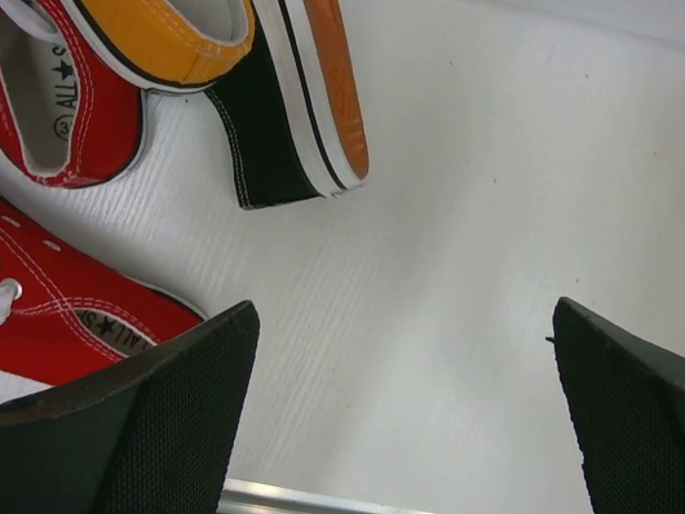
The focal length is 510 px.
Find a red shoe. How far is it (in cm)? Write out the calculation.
Location: (67, 317)
Edge pixels: (22, 375), (91, 258)
Size in pixels = sqrt((91 - 22)^2 + (375 - 258)^2) = 136 px
Real size ≈ 6.8 cm
Distance from the camera = focal length * real size / size in pixels = 510 * 6.8 / 136 = 25.5 cm
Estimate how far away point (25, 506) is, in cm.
6.2
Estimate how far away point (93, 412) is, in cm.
7.2
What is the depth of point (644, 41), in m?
0.405
